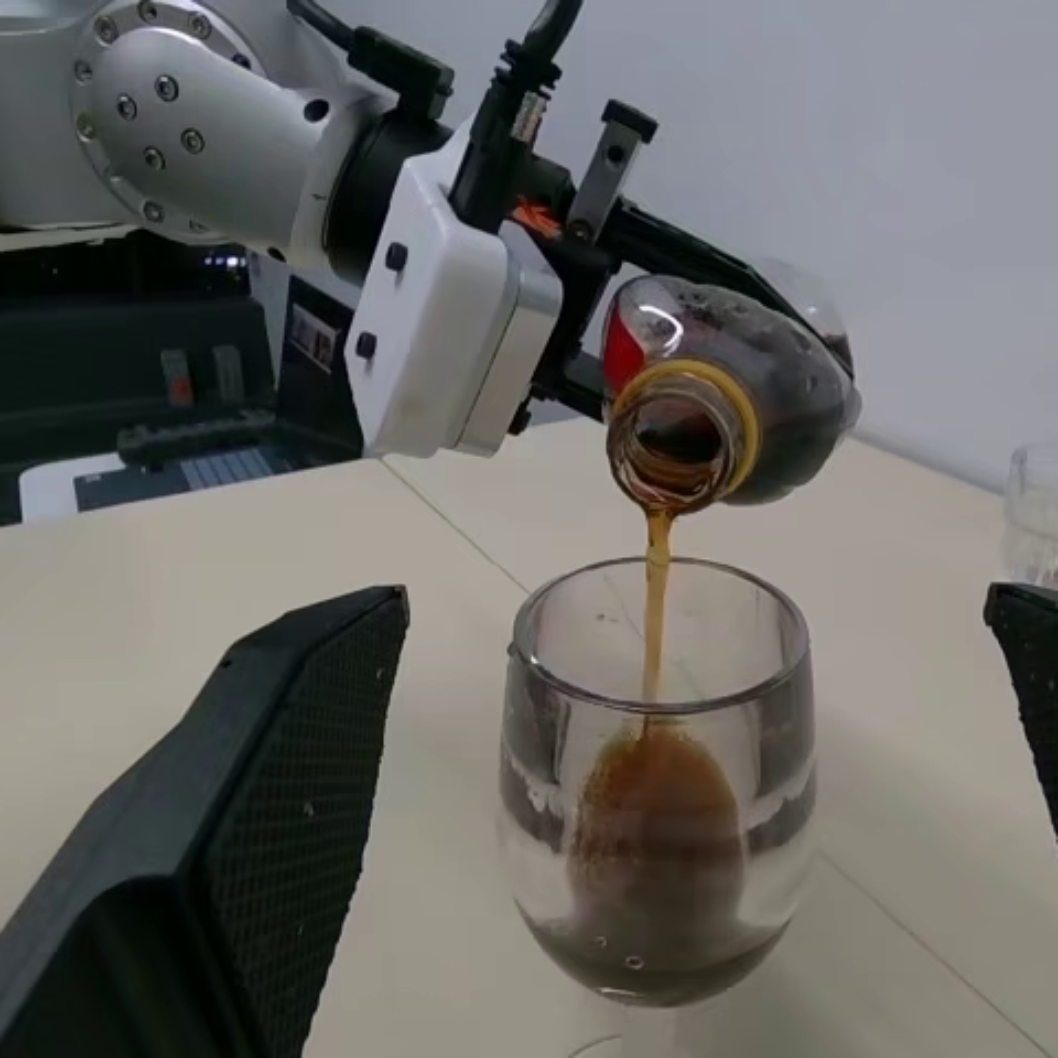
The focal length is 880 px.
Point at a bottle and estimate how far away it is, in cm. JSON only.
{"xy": [732, 402], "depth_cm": 16.2}
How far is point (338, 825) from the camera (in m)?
0.079
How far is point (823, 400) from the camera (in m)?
0.177
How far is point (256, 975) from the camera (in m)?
0.064
